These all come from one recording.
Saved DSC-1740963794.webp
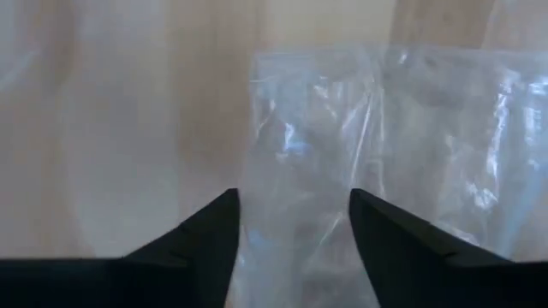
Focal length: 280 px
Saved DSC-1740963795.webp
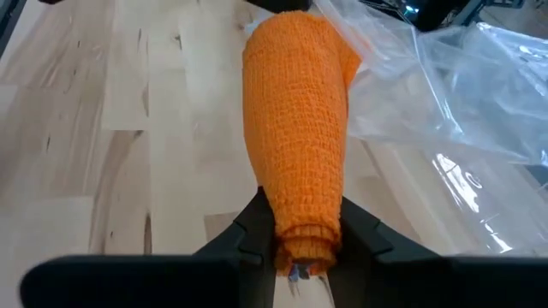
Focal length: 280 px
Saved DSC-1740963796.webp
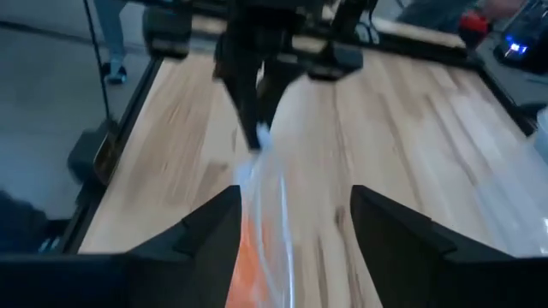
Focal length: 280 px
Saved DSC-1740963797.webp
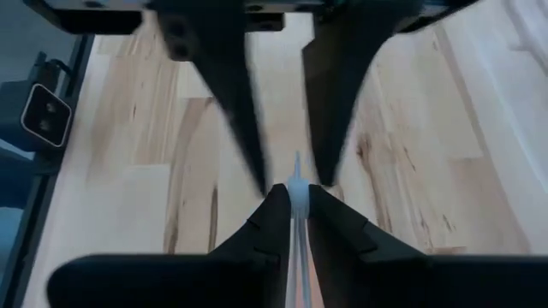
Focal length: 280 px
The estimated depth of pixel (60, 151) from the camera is 9.7 in.
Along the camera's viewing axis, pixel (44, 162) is 9.6 in out.
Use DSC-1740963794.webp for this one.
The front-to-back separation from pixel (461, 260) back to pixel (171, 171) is 2.4 in.
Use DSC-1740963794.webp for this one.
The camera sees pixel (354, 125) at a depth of 4.8 in.
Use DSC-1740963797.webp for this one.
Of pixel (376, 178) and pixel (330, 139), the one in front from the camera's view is pixel (330, 139).
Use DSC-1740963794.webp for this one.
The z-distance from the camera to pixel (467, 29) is 4.6 in.
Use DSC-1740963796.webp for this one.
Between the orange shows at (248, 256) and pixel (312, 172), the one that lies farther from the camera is pixel (312, 172).
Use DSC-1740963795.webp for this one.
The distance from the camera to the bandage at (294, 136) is 3.6 in.
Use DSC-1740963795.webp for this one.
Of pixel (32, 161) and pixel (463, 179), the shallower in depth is pixel (32, 161).
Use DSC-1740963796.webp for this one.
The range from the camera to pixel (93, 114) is 51.7 in.
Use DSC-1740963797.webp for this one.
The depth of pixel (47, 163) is 9.6 in.
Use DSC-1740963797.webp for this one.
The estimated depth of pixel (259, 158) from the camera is 4.3 in.
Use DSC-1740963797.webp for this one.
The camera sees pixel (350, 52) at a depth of 4.3 in.
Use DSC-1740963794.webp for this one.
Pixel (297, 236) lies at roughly 5.1 in from the camera.
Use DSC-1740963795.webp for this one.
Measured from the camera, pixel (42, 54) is 12.2 in away.
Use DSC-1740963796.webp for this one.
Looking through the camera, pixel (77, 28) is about 66.0 in away.
